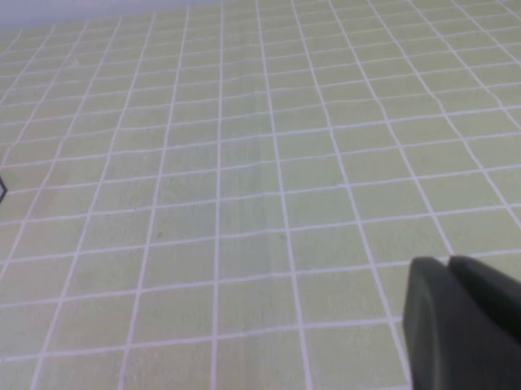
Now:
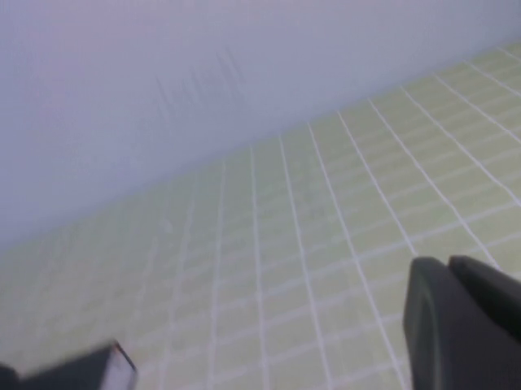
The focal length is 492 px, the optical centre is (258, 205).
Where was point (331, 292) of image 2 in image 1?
[243, 166]
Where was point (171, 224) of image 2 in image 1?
[78, 66]
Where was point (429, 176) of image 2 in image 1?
[366, 73]
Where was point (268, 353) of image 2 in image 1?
[165, 212]
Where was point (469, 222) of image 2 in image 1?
[394, 124]
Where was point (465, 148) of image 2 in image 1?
[407, 53]
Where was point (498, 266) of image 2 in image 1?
[412, 168]
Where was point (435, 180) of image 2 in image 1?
[370, 78]
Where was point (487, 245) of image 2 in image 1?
[405, 148]
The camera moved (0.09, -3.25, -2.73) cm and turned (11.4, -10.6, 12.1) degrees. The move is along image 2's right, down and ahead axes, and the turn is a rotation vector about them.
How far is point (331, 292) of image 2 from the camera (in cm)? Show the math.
Match in image 1: (243, 166)
Lens distortion: small
Without the rotation = (243, 166) rotated by (-11.4, 10.6, -12.1) degrees = (337, 258)
Parallax in y = 258 - 292 = -34 px
Pixels from centre = 258 - 205 = 53 px
Depth = (focal length · move down - pixels from centre · move ahead) / parallax = (492 · (-3.25) - 53 · (-2.73)) / (-34) = (-1599 - (-144.69)) / (-34) = -1454.31 / (-34) = 42.8 cm
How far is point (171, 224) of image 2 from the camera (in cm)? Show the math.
Match in image 1: (78, 66)
Lens distortion: small
Without the rotation = (78, 66) rotated by (-11.4, 10.6, -12.1) degrees = (166, 199)
Parallax in y = 199 - 224 = -25 px
Pixels from centre = 199 - 205 = -6 px
Depth = (focal length · move down - pixels from centre · move ahead) / parallax = (492 · (-3.25) - (-6) · (-2.73)) / (-25) = (-1599 - 16.38) / (-25) = -1615.38 / (-25) = 64.6 cm
